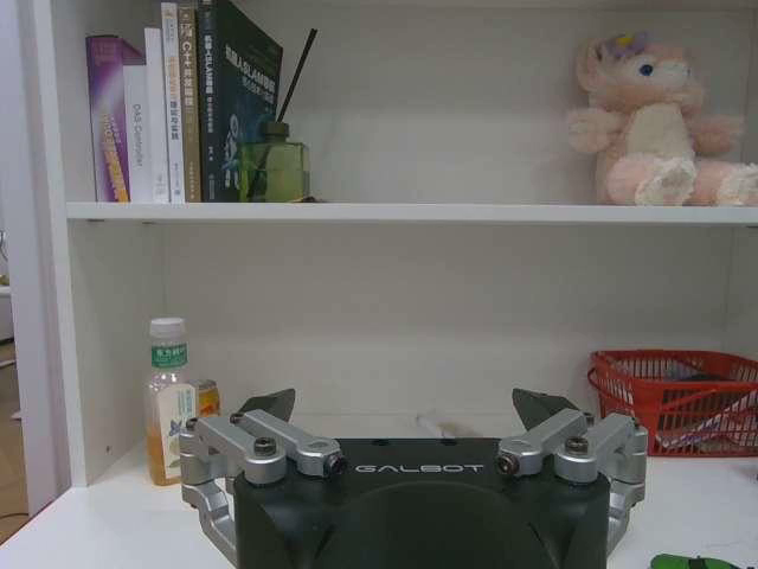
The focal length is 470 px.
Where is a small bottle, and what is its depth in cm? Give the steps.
Pixel: (172, 396)
Endpoints: (171, 318), (171, 483)
Size in the image = 483 - 318 = 165 px
Actual size ≈ 20.5 cm
Depth = focal length · actual size / size in the image = 470 · 20.5 / 165 = 58.4 cm
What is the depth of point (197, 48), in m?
0.56
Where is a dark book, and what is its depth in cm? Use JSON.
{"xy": [241, 59], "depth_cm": 62.1}
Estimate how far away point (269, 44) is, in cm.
68.9
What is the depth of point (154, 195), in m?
0.58
